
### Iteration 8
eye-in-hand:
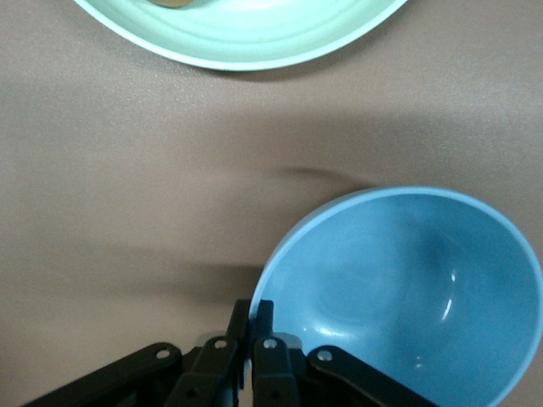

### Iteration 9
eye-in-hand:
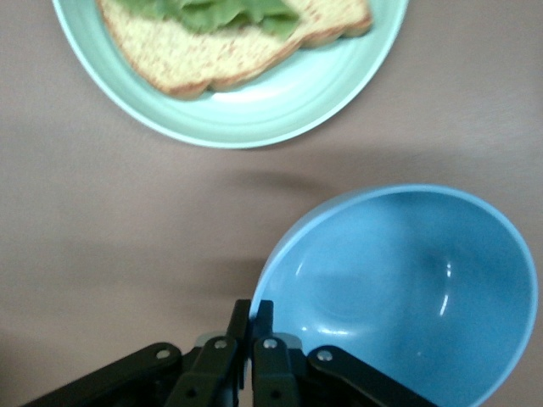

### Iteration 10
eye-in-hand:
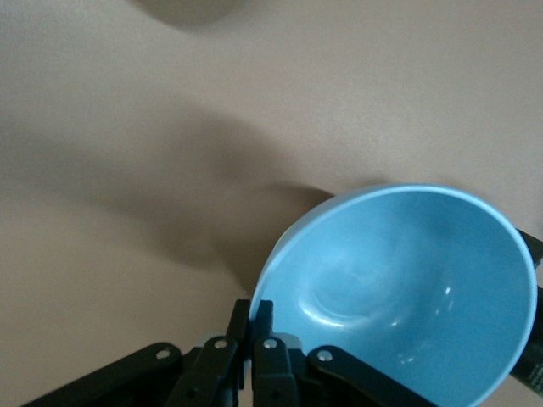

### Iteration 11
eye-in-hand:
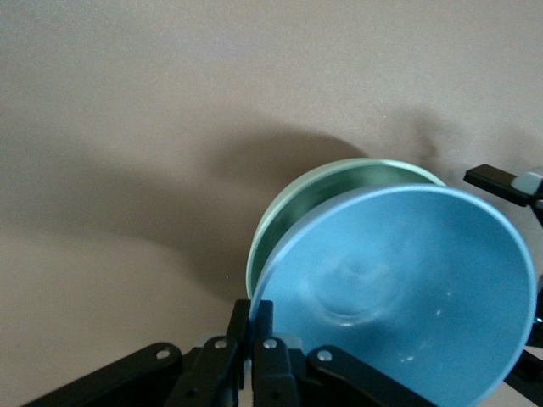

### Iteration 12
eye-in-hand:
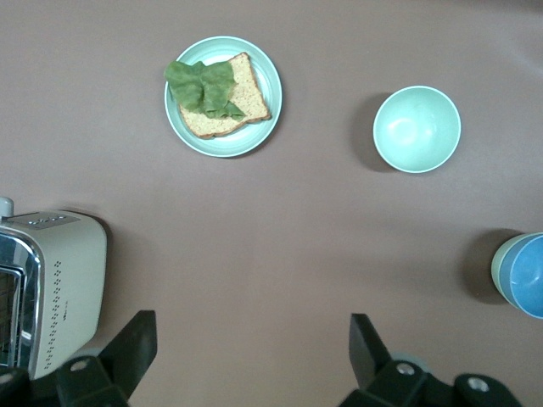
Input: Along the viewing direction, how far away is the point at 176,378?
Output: ~630mm
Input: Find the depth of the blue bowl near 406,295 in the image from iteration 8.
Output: ~199mm
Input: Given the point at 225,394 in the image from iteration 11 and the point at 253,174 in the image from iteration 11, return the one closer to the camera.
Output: The point at 225,394 in the image from iteration 11
